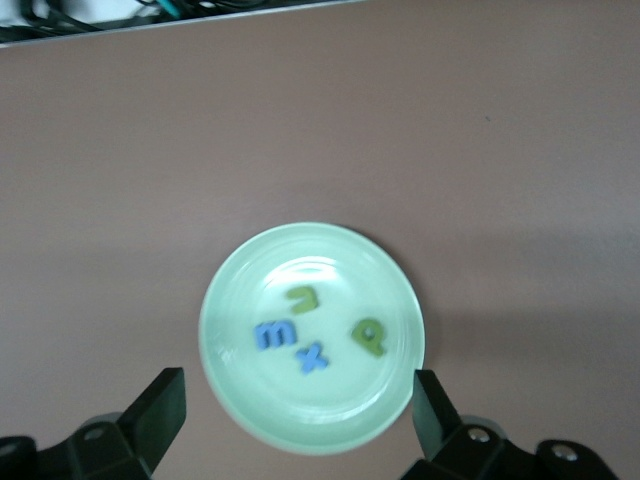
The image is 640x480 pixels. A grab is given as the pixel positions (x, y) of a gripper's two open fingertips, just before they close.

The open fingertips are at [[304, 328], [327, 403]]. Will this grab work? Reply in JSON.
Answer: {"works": false, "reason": "blocked"}

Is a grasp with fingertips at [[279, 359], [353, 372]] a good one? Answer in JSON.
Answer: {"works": false, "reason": "slips"}

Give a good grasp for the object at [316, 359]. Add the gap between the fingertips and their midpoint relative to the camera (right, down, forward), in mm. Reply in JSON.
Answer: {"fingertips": [[296, 385], [327, 329]], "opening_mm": 60, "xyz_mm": [-10, 105, 358]}

